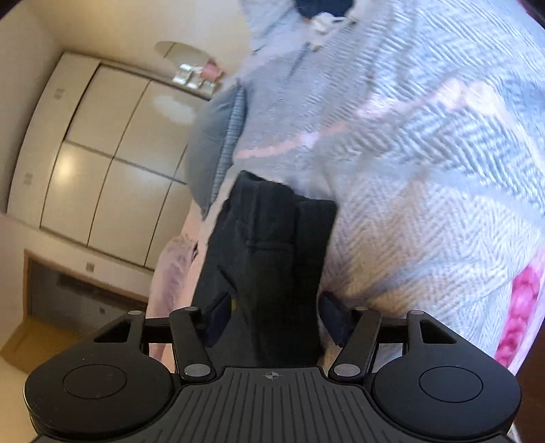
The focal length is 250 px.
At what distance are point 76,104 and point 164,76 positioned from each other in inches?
37.68

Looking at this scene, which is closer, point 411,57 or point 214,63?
point 411,57

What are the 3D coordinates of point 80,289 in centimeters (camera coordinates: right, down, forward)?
(-281.4, 80.5, 293.1)

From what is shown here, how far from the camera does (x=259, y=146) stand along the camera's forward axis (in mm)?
508

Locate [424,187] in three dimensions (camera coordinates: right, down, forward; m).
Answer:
(0.089, -0.028, 0.124)

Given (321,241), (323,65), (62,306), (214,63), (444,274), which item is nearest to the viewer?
(444,274)

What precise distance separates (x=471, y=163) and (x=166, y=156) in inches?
94.24

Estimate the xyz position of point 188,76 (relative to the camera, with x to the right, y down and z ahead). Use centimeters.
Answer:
(-70.4, -137.6, 179.3)

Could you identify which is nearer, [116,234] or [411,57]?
[411,57]

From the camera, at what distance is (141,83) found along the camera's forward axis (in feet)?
6.15

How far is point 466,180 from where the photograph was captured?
0.11 metres

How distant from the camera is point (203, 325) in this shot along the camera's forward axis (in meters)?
0.10

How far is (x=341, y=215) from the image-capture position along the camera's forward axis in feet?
0.54

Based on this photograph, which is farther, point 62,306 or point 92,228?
point 62,306

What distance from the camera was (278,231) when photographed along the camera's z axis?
0.578 ft

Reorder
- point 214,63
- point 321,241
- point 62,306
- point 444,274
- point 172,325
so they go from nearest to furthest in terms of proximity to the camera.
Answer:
point 172,325
point 444,274
point 321,241
point 214,63
point 62,306

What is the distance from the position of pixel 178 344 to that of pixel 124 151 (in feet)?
8.06

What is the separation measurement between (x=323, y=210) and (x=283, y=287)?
6.1 cm

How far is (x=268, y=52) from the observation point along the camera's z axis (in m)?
0.57

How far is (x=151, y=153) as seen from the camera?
6.808 feet

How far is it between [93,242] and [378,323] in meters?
2.63

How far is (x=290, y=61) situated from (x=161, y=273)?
84.3 cm

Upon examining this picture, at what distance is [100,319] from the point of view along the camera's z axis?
3.06 meters
